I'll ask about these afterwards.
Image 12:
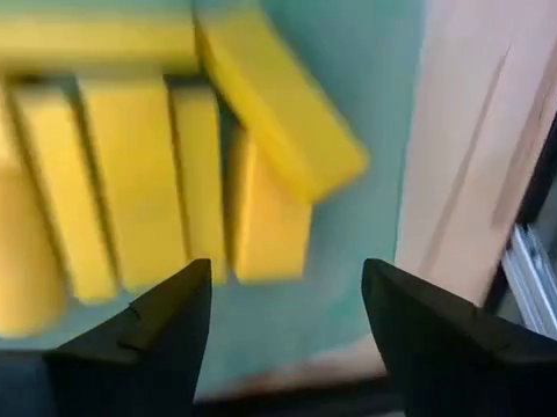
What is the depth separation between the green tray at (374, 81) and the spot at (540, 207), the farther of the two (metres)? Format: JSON {"value_m": 0.076}
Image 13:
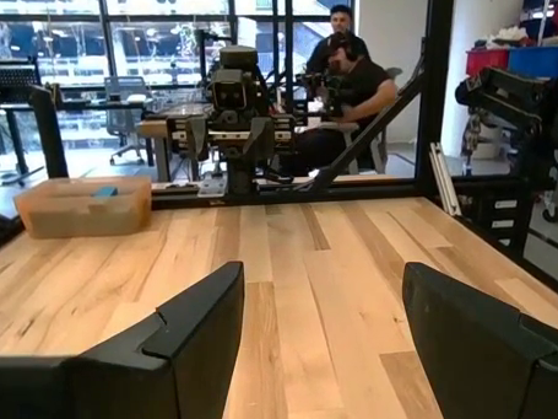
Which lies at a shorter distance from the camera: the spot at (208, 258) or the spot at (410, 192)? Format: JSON {"value": "spot at (208, 258)"}
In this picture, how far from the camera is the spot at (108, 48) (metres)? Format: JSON {"value_m": 3.485}
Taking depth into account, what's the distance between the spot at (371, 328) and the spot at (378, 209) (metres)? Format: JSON {"value_m": 0.343}
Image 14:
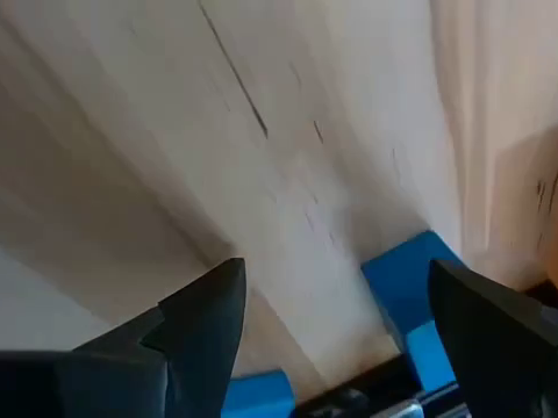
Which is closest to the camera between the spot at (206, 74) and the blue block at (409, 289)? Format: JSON {"value": "spot at (206, 74)"}
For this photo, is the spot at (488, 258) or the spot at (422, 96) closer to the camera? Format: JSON {"value": "spot at (422, 96)"}
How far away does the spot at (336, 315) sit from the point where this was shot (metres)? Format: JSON {"value_m": 0.145}
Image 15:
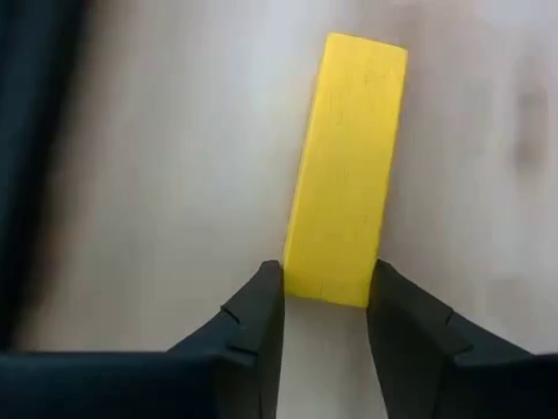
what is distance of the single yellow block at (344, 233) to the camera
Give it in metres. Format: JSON {"value_m": 0.096}
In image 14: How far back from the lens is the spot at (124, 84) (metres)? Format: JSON {"value_m": 0.072}
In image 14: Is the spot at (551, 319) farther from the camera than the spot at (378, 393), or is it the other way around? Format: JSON {"value": "spot at (378, 393)"}
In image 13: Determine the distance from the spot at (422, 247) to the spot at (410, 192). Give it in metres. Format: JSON {"value_m": 0.238}
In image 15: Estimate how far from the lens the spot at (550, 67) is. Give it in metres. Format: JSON {"value_m": 0.120}
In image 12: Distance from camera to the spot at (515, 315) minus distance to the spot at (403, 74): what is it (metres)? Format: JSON {"value_m": 0.066}
